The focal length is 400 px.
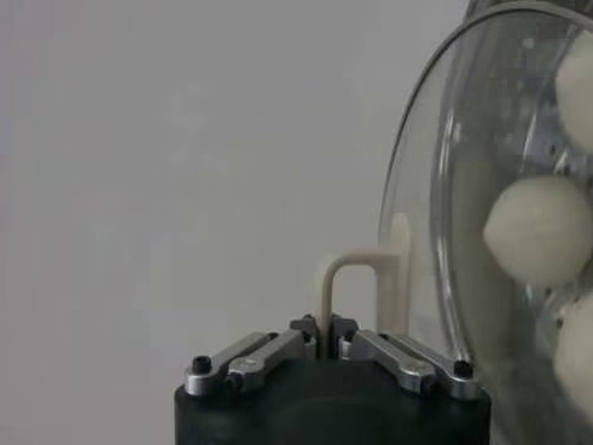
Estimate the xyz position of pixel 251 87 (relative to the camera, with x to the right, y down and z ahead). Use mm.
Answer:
(-53, -162, 479)

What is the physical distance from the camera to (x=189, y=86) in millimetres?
474

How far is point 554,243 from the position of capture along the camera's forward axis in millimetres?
232

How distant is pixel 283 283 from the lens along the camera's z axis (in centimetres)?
49.9

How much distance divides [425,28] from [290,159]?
0.220m

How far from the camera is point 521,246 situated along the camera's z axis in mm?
246

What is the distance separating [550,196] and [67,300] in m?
0.525

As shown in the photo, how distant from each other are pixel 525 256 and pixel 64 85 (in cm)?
51.1

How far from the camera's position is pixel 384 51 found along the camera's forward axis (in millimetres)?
466

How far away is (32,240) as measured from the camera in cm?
49.2

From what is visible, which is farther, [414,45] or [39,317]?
[39,317]

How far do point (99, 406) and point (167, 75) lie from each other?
1.379 feet

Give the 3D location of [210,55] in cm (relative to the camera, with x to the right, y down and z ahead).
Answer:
(-10.1, -19.7, 47.0)

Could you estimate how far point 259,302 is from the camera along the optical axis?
0.500m

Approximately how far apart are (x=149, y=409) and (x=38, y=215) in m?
0.278

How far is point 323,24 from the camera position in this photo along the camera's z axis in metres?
0.463

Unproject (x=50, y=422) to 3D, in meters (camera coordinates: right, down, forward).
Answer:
(-0.313, 0.254, 0.508)

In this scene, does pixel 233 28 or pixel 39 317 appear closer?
pixel 233 28

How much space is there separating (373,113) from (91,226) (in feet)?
1.222

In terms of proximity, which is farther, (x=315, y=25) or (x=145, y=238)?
(x=145, y=238)

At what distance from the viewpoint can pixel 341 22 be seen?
462mm
